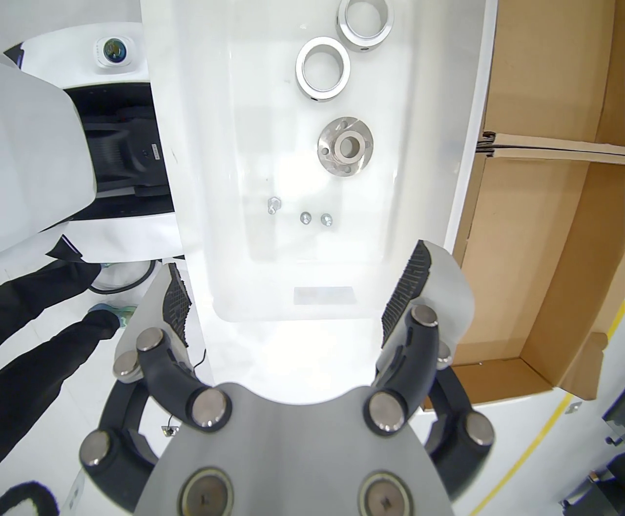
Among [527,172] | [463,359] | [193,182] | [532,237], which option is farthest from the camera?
[463,359]

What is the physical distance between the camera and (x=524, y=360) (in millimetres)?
345

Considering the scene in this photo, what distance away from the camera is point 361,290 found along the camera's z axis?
0.997 feet

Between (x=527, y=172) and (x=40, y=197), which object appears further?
(x=527, y=172)

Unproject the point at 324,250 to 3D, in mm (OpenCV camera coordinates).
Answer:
(31, 1, 283)

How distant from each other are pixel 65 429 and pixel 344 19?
96.48 inches

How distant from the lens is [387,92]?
0.219 meters

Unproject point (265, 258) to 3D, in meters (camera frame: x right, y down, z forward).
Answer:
(-0.041, 0.011, 0.287)

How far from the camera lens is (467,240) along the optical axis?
0.277 metres

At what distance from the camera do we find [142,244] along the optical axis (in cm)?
63.1

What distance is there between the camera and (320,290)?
0.808 ft

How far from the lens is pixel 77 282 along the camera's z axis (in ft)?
2.757

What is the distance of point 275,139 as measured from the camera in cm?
23.7

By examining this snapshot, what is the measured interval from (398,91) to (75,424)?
2309 millimetres

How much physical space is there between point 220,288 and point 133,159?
1.816 ft

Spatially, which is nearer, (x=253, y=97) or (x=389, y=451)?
(x=389, y=451)

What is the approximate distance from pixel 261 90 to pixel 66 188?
23.9 centimetres
